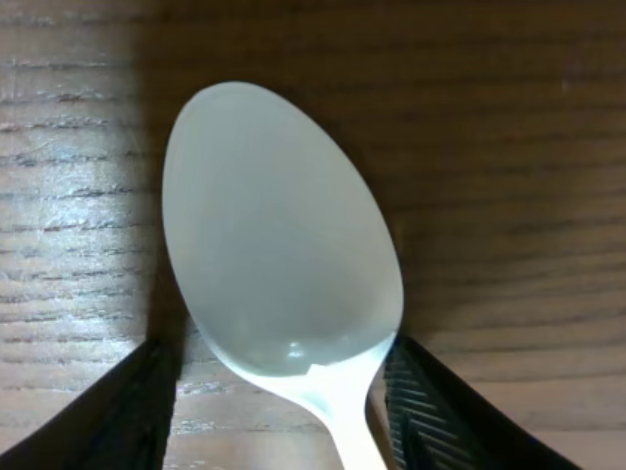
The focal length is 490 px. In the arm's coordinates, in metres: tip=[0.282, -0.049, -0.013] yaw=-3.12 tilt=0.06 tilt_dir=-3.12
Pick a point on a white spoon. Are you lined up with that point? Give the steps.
White spoon: pixel (283, 260)
Spot straight below the gripper: (270, 377)
Offset right in the picture ~ 0.002 m
Offset up in the picture ~ 0.028 m
Picture right, in the arm's axes = (cos(yaw), sin(yaw)) = (cos(-3.12), sin(-3.12)) = (-1.000, -0.022)
Picture up, in the arm's axes = (-sin(yaw), cos(yaw)) = (0.022, -1.000)
Move = offset right * picture right + offset up * picture up = 0.002 * (-1.000, -0.022) + 0.028 * (0.022, -1.000) = (-0.001, -0.028) m
Goal = tip + move = (0.282, -0.049) + (-0.001, -0.028) = (0.281, -0.077) m
Length of the move = sqrt((-0.001)**2 + (-0.028)**2) = 0.028 m
Lined up (within 0.02 m)? 0.028 >= 0.02, so no
